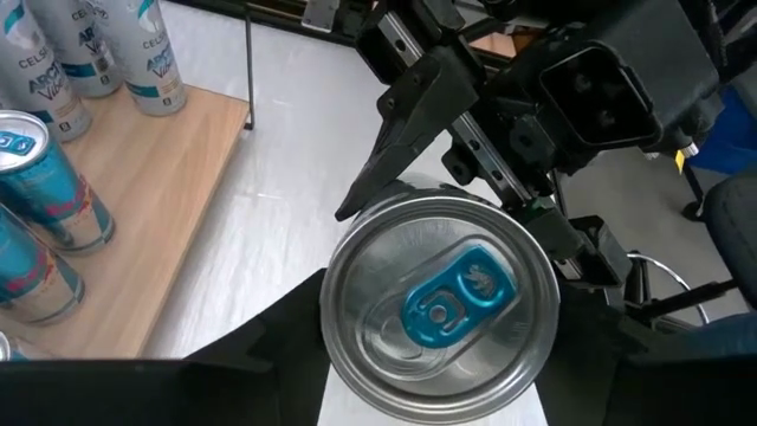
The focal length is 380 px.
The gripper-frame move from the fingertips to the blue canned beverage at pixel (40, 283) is 258mm left, 83mm down and 144mm forward.
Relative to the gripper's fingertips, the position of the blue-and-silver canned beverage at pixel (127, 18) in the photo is higher.
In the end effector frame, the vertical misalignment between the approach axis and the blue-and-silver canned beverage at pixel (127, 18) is 107mm up.
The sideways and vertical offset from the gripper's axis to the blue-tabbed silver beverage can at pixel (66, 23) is 309mm left and 106mm up.
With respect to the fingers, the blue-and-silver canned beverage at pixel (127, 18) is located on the left.
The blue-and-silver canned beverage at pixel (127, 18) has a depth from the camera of 335mm.
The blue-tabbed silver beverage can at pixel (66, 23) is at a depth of 359mm.
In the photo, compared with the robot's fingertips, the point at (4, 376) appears lower.
